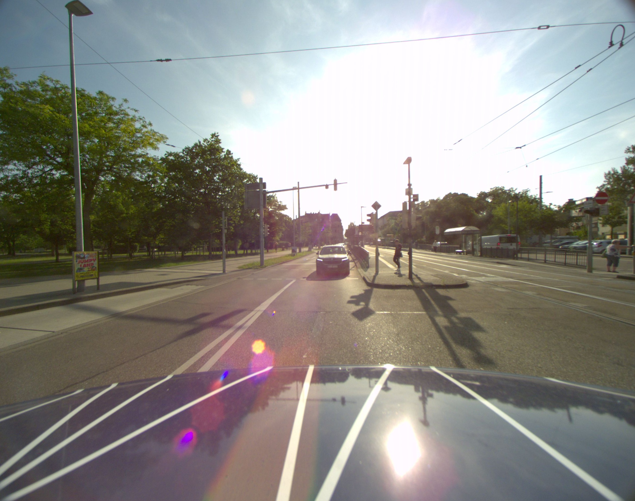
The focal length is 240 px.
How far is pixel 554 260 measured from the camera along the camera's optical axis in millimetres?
18892

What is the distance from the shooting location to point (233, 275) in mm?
13130

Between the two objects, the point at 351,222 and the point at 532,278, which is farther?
the point at 351,222

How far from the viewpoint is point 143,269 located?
14.8 metres

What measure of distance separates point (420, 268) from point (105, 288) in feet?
49.7

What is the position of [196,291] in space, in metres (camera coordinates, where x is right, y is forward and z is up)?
(-4.64, 8.87, -1.57)

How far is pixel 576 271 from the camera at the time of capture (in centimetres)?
1220

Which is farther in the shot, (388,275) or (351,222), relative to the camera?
(351,222)

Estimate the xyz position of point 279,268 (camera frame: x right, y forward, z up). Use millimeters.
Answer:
(-2857, 17169, -1279)

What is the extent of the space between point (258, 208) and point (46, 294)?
11.5m

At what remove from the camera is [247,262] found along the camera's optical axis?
1981 cm

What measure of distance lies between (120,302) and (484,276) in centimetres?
1409

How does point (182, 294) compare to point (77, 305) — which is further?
point (182, 294)

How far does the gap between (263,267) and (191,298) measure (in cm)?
889

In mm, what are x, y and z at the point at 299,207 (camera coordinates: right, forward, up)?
(-3043, 37246, 6825)

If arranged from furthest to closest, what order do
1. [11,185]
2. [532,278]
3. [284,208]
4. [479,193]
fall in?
[479,193] > [284,208] > [11,185] > [532,278]

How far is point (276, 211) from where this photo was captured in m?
37.1

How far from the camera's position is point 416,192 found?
39.0ft

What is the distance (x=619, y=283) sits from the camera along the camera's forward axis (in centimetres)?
905

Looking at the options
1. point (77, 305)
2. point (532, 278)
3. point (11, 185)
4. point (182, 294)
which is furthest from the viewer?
point (11, 185)

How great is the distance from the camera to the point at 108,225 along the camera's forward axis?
2218 cm

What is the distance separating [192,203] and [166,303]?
49.0 feet

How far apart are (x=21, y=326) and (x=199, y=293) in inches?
163
